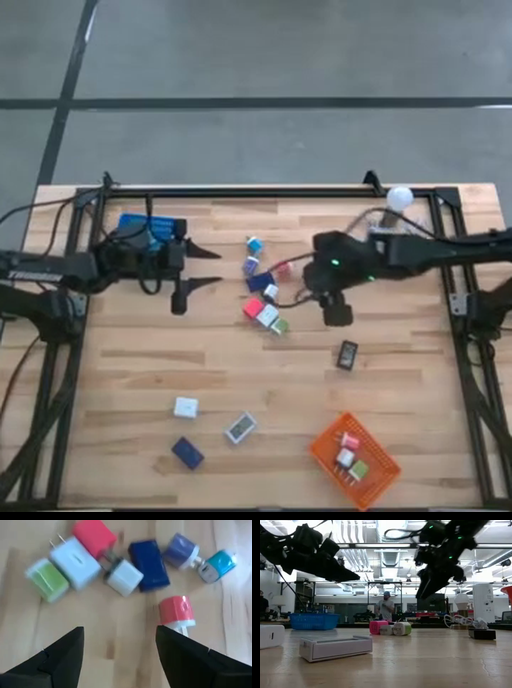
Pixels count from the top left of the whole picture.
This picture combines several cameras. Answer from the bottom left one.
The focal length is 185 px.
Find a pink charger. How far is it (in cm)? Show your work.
Position in the image: (94, 535)
Endpoints: (83, 545), (104, 525)
Span in the image = sqrt((104 - 83)**2 + (545 - 525)**2) = 29 px
Real span ~ 3.3 cm
Distance = focal length * real span / span in the image = 185 * 3.3 / 29 = 21.1 cm
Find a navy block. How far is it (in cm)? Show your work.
Position in the image: (150, 556)
Endpoints: (141, 540), (155, 589)
Span in the image = sqrt((155 - 141)**2 + (589 - 540)**2) = 51 px
Real span ~ 6.3 cm
Distance = focal length * real span / span in the image = 185 * 6.3 / 51 = 22.9 cm
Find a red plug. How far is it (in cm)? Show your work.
Position in the image: (176, 609)
Endpoints: (160, 618), (194, 614)
Span in the image = sqrt((194 - 160)**2 + (618 - 614)**2) = 34 px
Real span ~ 3.7 cm
Distance = focal length * real span / span in the image = 185 * 3.7 / 34 = 20.1 cm
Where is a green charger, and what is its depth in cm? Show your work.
Position in the image: (46, 579)
Endpoints: (33, 564), (60, 595)
Span in the image = sqrt((60 - 33)**2 + (595 - 564)**2) = 41 px
Real span ~ 4.1 cm
Distance = focal length * real span / span in the image = 185 * 4.1 / 41 = 18.5 cm
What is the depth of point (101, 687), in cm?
19.2
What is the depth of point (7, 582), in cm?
20.0
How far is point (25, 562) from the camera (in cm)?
20.9
